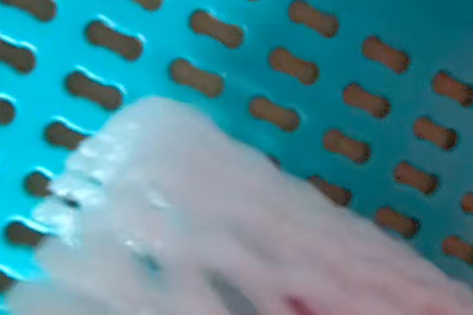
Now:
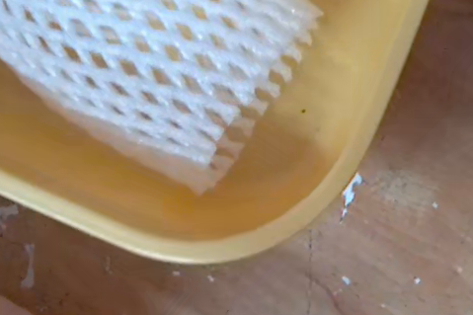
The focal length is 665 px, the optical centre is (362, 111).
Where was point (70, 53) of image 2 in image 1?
out of view
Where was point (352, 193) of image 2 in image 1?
out of view
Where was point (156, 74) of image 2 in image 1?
out of view
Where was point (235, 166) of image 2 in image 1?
out of view
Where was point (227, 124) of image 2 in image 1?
out of view
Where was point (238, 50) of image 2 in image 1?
out of view
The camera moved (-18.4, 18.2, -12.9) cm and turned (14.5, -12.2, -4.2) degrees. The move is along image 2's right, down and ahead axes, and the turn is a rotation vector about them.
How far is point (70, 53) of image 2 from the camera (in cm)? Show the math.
Same point in image 1: out of view, so can't triangulate
Estimated depth ≈ 20.0 cm
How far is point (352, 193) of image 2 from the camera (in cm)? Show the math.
Same point in image 1: out of view, so can't triangulate
Estimated depth ≈ 23.8 cm
